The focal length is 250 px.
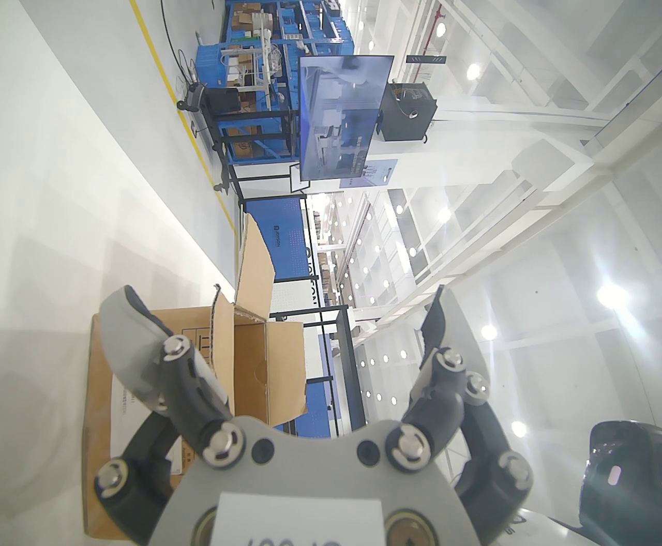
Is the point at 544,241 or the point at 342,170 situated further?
the point at 544,241

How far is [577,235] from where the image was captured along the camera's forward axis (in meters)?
3.93

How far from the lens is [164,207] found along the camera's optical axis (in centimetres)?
44.7

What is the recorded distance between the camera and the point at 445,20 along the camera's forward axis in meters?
3.33

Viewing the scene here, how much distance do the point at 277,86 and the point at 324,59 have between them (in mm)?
1071

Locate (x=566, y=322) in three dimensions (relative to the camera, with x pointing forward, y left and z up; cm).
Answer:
(396.6, -425.7, -76.6)

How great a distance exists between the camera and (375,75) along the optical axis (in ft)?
6.94

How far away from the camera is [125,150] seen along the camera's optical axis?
4.281 feet

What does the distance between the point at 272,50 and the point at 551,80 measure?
3812mm

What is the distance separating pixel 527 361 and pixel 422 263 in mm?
2617

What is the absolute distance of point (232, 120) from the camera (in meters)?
2.40

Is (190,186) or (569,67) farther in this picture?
(569,67)

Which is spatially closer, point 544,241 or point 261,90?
point 261,90

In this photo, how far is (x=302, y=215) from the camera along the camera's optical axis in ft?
12.61

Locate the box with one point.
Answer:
(258, 357)

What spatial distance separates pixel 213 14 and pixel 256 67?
149.6 centimetres

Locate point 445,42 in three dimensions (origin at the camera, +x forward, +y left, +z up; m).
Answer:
(3.534, -1.984, 3.607)

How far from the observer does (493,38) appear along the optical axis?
10.214 feet
